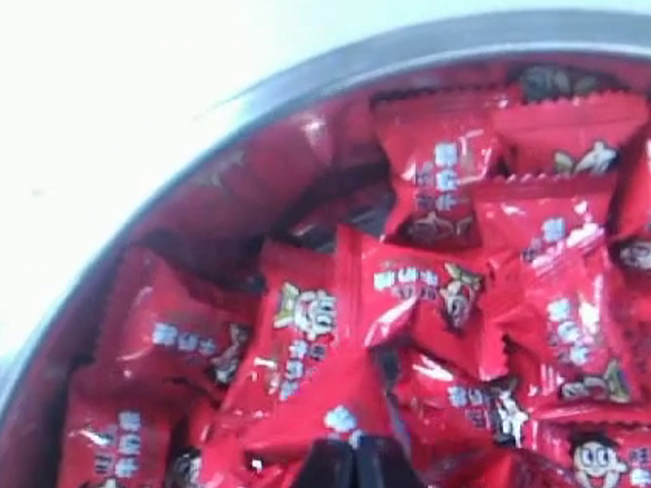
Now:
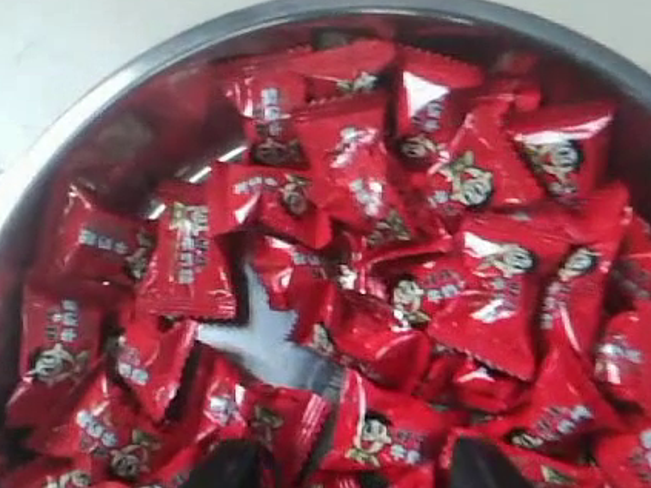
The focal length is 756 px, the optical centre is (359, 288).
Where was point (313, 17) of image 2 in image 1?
[536, 55]
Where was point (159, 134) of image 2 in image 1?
[275, 185]
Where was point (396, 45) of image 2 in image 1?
[649, 105]
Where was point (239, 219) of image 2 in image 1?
[380, 330]
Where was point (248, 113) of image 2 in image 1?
[409, 175]
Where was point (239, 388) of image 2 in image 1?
out of view
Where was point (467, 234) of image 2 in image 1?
out of view
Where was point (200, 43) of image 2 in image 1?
[358, 72]
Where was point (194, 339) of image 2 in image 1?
out of view
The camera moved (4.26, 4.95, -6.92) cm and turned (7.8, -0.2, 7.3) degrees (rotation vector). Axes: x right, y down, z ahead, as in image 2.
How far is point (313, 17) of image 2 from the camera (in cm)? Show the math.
In image 1: (536, 55)
Lens distortion: small
Corrected for the turn = (536, 55) rotated by (-7.8, 0.2, -7.3) degrees = (509, 144)
Shift in x = 509 - 313 = 196 px
Pixels from centre = 509 - 359 = 150 px
Depth = (focal length * move right - pixels from centre * move ahead) / shift = (756 * 4.26 - 150 * (-6.92)) / 196 = (3220.56 - (-1038)) / 196 = 4258.56 / 196 = 21.7 cm
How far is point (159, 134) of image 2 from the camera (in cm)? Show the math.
In image 1: (275, 185)
Lens distortion: small
Corrected for the turn = (275, 185) rotated by (-7.8, 0.2, -7.3) degrees = (273, 300)
Shift in y = 300 - 134 = 166 px
Pixels from centre = 300 - 288 = 12 px
Depth = (focal length * move down - pixels from centre * move ahead) / shift = (756 * 4.95 - 12 * (-6.92)) / 166 = (3742.2 - (-83.04)) / 166 = 3825.24 / 166 = 23.0 cm
